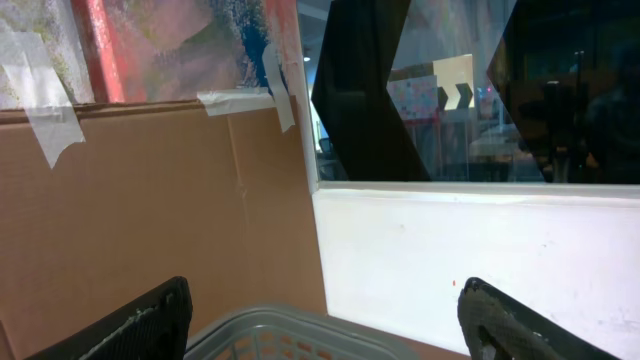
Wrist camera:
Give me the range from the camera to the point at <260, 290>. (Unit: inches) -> About 27.9 inches.
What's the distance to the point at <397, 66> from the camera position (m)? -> The point at <397, 66> sits about 0.714 metres away.
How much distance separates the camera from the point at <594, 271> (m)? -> 0.553 metres or so.
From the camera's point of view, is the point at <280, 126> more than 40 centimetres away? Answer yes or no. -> Yes.
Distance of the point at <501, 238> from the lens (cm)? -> Looks like 62.7 centimetres.
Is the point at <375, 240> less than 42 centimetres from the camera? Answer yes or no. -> No.
